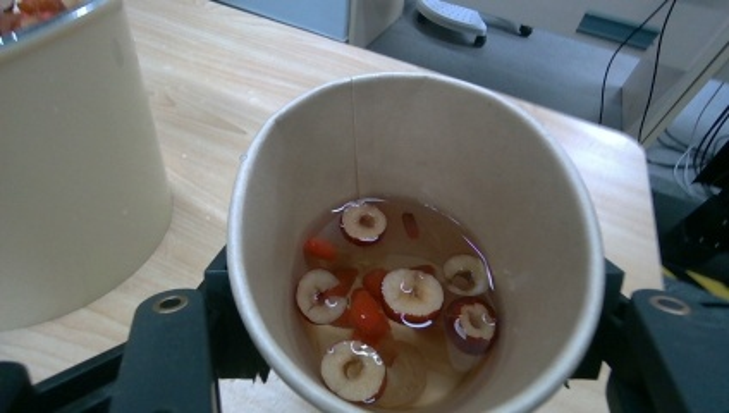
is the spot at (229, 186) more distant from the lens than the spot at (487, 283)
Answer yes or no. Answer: Yes
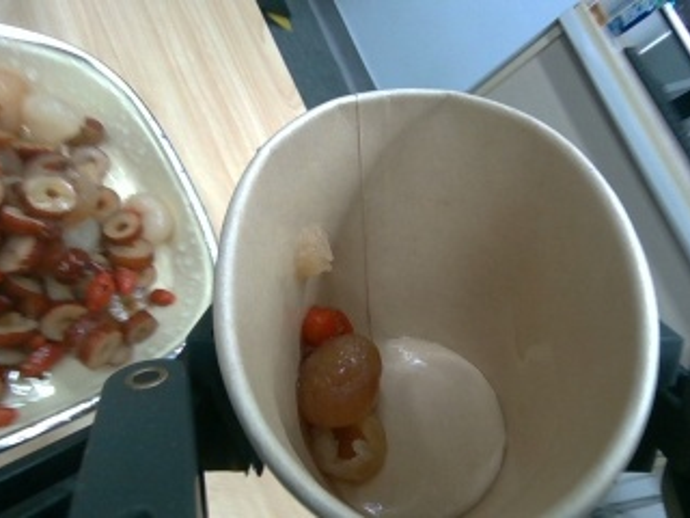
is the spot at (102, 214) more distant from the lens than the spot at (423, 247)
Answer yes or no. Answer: Yes
